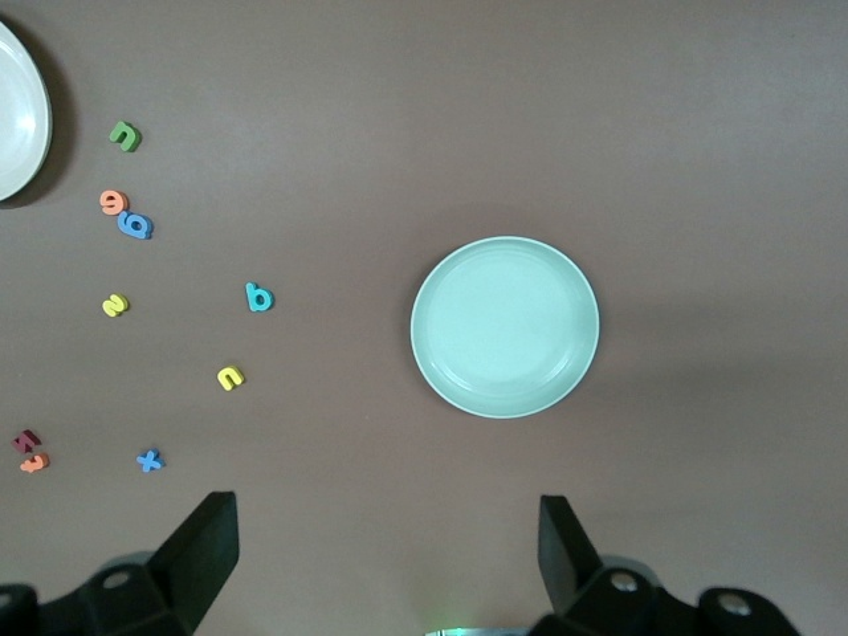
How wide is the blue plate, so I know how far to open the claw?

19.7 centimeters

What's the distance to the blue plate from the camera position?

55.7 centimeters

